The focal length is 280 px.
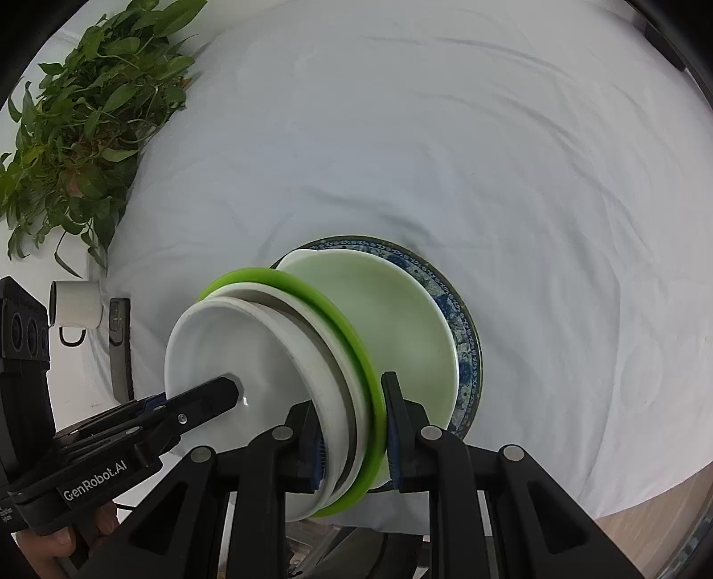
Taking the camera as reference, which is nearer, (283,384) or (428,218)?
(283,384)

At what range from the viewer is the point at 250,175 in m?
0.27

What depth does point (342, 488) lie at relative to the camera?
3.92 inches

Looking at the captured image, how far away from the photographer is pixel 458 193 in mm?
197

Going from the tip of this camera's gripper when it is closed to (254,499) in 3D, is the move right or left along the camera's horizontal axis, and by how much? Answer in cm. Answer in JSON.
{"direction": "left", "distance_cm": 2.7}

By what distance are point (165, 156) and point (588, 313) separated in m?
0.61

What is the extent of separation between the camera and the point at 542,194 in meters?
0.17

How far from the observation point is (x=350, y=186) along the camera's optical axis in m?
0.23

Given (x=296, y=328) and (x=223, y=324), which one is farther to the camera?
(x=223, y=324)

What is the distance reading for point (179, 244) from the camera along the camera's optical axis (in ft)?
0.98

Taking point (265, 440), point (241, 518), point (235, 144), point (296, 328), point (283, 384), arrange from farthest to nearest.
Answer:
point (235, 144), point (283, 384), point (296, 328), point (265, 440), point (241, 518)

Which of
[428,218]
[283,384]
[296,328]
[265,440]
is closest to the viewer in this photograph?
[265,440]

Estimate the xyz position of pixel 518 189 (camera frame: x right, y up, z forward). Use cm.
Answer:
(13.1, 9.8, 18.1)

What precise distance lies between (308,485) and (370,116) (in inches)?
11.41

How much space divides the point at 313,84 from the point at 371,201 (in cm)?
19.5

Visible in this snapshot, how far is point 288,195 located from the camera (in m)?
0.24

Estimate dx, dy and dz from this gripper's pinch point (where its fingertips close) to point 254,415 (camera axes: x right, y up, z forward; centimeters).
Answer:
(-6.2, -2.6, 1.7)

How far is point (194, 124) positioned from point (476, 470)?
53.4cm

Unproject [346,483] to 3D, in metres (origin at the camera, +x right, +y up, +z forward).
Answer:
(-0.005, -0.075, 0.100)

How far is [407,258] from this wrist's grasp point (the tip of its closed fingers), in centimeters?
9.2

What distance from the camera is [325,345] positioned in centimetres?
10.7

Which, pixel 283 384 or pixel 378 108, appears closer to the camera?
pixel 283 384

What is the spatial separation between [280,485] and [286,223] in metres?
0.23

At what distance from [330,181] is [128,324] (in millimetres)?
397

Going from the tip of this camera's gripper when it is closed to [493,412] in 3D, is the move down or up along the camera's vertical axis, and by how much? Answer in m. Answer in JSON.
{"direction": "down", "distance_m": 0.041}

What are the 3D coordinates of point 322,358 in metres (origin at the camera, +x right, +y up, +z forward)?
(-0.013, -0.019, 0.102)

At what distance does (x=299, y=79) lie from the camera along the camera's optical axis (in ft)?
0.84
